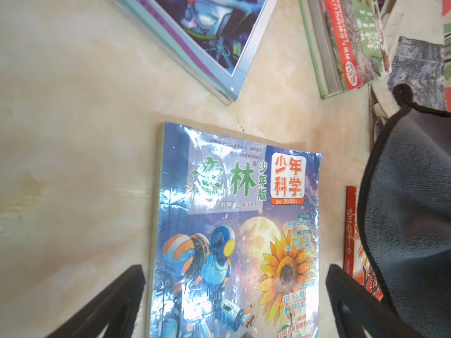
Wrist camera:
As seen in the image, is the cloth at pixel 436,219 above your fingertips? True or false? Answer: True.
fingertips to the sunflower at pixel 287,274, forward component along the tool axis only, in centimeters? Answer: It's 6.8cm.
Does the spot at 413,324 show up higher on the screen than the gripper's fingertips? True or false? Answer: False.
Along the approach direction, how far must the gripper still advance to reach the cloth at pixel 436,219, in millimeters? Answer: 60mm in the pointing direction.
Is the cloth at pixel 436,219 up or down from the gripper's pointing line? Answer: Shift down.
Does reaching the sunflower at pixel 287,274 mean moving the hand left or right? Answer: Right!
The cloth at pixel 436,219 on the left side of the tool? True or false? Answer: False.
